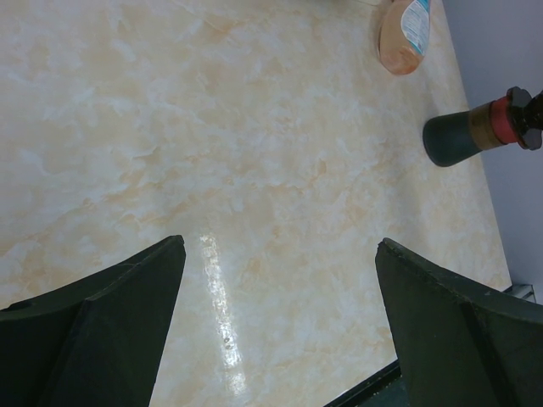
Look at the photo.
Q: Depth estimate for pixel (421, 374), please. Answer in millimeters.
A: Estimated at 101 mm.
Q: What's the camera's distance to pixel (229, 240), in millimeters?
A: About 347 mm from the camera.
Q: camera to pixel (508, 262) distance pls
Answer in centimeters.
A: Pixel (508, 262) sits about 70.8 cm away.
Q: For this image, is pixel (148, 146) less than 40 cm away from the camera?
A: Yes.
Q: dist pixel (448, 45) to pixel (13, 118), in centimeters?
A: Roughly 73.7 cm.
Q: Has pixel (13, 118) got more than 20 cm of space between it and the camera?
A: Yes.
